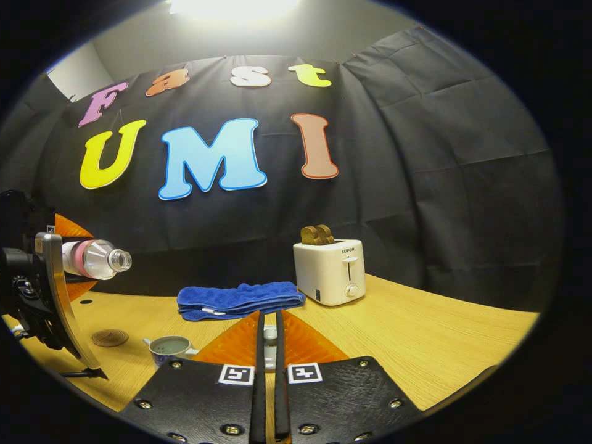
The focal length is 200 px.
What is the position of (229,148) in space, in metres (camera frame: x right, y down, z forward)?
(-0.233, -0.302, 0.637)

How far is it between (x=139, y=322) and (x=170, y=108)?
0.936 meters

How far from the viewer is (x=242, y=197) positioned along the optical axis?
63.2 cm

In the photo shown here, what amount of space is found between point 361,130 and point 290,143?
1.134 ft

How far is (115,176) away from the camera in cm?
48.4

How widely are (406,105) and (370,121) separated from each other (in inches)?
7.89

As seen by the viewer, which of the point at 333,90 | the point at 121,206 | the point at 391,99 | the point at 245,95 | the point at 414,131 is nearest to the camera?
the point at 121,206

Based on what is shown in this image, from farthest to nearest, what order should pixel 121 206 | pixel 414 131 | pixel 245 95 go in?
pixel 245 95 → pixel 414 131 → pixel 121 206

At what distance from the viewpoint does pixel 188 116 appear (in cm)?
62.5

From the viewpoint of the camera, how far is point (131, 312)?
1.148 feet

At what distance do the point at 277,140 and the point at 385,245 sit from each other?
1.965ft

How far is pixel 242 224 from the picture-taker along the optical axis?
0.624 metres

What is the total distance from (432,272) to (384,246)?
221 millimetres

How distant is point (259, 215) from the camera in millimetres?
642

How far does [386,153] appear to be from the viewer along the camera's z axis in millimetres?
679

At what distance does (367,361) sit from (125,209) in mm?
795

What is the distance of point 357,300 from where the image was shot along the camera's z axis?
440 mm

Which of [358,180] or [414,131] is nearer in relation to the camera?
[414,131]

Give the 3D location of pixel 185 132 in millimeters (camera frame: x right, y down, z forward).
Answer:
(-414, -404, 609)

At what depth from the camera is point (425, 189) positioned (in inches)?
21.89

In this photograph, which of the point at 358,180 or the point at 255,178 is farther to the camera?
the point at 358,180

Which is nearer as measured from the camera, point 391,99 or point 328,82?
point 391,99

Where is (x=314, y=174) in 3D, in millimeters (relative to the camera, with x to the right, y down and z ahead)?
(73, -198, 713)
